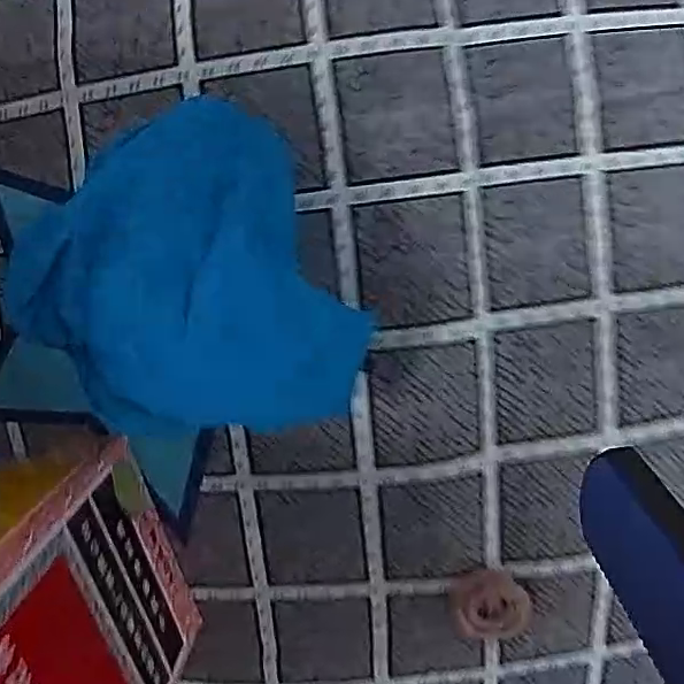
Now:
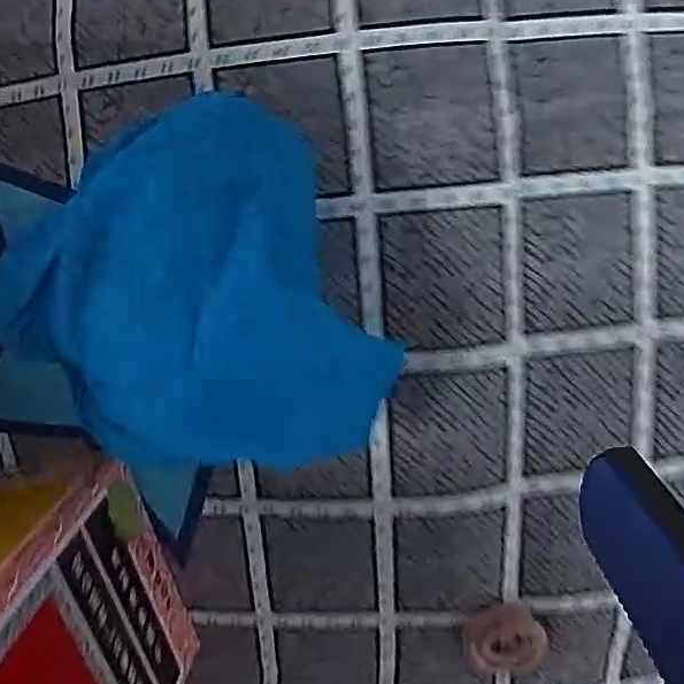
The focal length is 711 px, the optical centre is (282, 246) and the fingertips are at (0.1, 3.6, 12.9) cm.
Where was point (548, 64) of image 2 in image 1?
[499, 65]
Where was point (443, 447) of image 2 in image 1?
[420, 418]
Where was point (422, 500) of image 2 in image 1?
[404, 469]
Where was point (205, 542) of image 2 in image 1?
[203, 519]
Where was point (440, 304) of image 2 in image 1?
[412, 284]
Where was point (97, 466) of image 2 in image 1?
[102, 446]
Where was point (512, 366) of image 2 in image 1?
[480, 340]
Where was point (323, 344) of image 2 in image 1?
[304, 317]
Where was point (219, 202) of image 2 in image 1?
[207, 194]
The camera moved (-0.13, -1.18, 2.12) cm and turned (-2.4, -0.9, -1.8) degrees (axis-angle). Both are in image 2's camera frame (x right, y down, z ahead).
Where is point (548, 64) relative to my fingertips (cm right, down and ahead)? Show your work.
Match in image 1: (499, 65)
Lens distortion: too large to triangulate
Depth by eye ≈ 18.1 cm
Right of the camera ≈ 7.3 cm
Down from the camera ≈ -5.0 cm
From the fingertips = (right, down, depth) - fingertips = (7.3, -5.0, 18.1) - (0.1, 3.6, 12.9) = (7.2, -8.6, 5.2) cm
Between the fingers? no
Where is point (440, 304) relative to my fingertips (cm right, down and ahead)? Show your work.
Match in image 1: (412, 284)
Lens distortion: small
Without the rotation = (412, 284) rotated by (2.4, 0.9, 1.8) degrees = (423, 258)
Disparity in y = 258 - 304 = -46 px
Pixels from centre = 258 - 246 = 12 px
Depth = (focal length * move down - pixels from centre * move ahead) / disparity = (711 * (-1.18) - 12 * 2.12) / (-46) = (-838.98 - 25.44) / (-46) = -864.42 / (-46) = 18.8 cm
Right of the camera = (x - centre x) * depth / focal length = (440 - 282) * 18.8 / 711 = 4.2 cm
Down from the camera = (y - centre y) * depth / focal length = (304 - 246) * 18.8 / 711 = 1.5 cm
From the fingertips = (right, down, depth) - fingertips = (4.2, 1.5, 18.8) - (0.1, 3.6, 12.9) = (4.1, -2.1, 5.9) cm
Between the fingers? no
